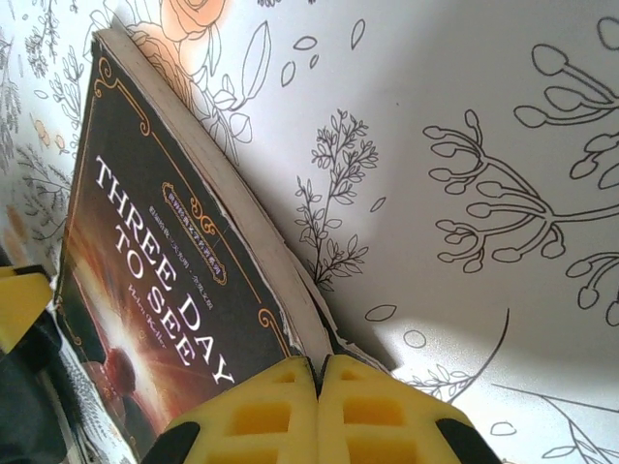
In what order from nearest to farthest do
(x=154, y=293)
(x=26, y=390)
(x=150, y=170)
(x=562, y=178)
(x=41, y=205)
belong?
(x=562, y=178)
(x=150, y=170)
(x=154, y=293)
(x=41, y=205)
(x=26, y=390)

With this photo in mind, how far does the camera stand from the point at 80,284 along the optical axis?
0.218 m

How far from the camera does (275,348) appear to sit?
0.364ft

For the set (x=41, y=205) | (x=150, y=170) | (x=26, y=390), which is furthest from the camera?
(x=26, y=390)

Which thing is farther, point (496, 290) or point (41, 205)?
point (41, 205)

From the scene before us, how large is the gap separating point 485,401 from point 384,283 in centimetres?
3.9

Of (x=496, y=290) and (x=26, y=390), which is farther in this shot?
(x=26, y=390)

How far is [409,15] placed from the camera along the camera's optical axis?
0.075 meters

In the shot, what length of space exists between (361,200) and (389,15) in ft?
0.136

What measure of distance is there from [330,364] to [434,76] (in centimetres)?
6.5

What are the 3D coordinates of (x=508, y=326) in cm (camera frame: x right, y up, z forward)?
(4.5, -2.1, 8.5)

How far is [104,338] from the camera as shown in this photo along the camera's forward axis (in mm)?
218

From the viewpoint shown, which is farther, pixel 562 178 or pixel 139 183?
pixel 139 183

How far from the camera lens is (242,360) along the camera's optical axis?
4.95 inches

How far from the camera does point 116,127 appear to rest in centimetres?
13.6

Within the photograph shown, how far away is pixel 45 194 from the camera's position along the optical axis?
0.222 metres

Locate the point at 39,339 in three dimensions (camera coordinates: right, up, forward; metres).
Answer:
(-0.220, -0.087, 0.306)

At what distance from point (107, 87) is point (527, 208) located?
0.446 ft

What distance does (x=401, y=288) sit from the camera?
0.322 ft

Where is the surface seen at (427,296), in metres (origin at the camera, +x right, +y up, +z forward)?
(0.030, -0.016, 0.095)

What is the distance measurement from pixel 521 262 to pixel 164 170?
0.348 feet

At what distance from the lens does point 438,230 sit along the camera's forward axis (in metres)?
0.087
